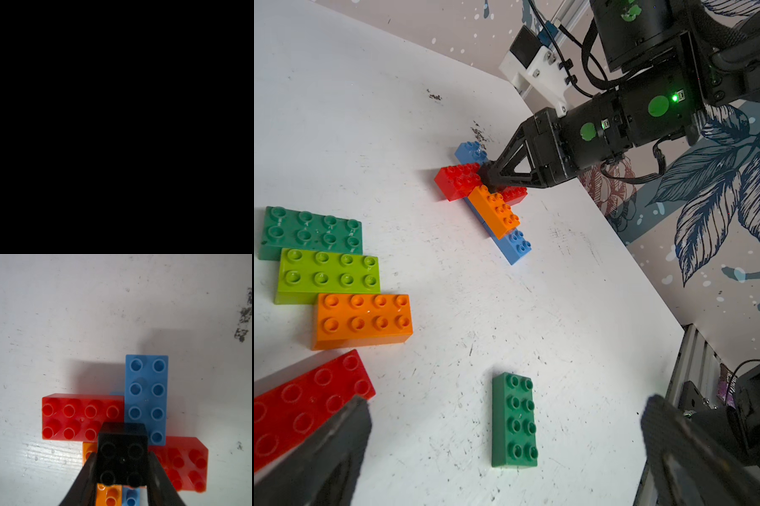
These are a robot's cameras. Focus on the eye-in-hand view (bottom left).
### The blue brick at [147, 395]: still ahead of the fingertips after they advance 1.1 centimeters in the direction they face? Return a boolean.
True

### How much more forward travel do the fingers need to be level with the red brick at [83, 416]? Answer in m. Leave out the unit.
0.023

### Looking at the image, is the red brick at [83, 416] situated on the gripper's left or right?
left

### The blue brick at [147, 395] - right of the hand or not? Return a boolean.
True

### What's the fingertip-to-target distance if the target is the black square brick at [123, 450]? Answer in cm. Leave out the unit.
1.7

